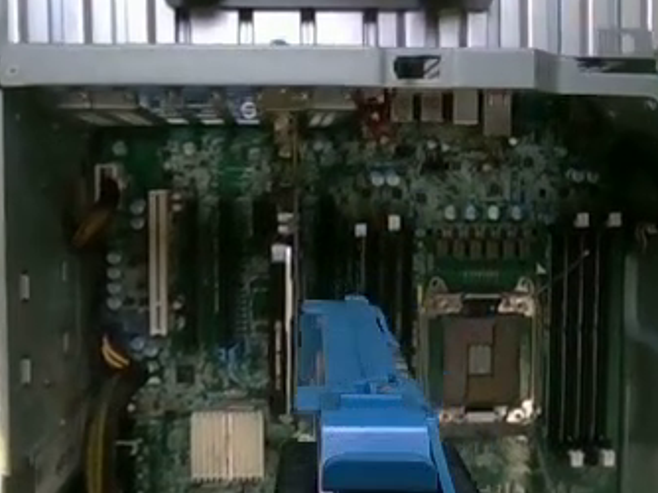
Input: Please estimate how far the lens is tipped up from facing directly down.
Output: Roughly 6 deg.
